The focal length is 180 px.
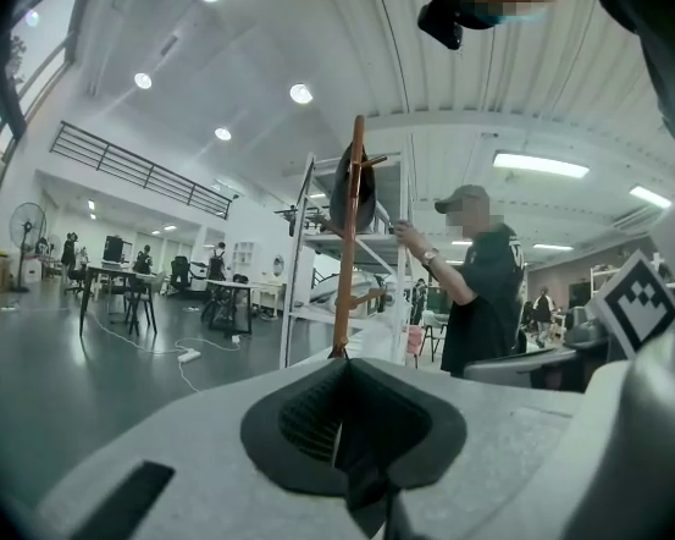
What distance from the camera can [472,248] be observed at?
0.640 meters

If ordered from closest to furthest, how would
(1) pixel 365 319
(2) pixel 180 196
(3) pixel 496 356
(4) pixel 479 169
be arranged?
(3) pixel 496 356 < (1) pixel 365 319 < (4) pixel 479 169 < (2) pixel 180 196

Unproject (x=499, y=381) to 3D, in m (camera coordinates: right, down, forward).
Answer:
(0.124, 0.087, 0.100)

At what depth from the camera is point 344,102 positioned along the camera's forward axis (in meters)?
1.335

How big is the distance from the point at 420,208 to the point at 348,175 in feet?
10.875

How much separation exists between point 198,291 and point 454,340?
5.594 meters

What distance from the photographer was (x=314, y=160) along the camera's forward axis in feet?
3.513

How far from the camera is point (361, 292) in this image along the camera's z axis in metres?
0.905

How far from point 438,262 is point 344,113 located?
5.484ft

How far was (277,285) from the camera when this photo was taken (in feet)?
14.652

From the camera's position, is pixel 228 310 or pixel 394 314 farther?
pixel 228 310

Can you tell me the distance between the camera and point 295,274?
3.308 feet

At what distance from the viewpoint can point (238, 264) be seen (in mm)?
5000

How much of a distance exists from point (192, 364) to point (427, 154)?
352.1 cm

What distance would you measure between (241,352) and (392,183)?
2.336 metres

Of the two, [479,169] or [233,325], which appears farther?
[233,325]

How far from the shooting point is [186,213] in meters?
4.339

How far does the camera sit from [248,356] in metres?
1.942

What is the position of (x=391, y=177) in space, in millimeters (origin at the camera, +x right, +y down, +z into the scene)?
(312, -544, 987)

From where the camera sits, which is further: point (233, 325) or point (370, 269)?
point (233, 325)

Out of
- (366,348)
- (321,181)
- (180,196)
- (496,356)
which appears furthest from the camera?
(180,196)

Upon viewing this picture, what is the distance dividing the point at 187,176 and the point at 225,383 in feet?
18.916

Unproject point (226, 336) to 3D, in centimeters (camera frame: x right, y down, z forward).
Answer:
(-160.9, 96.1, 237.6)
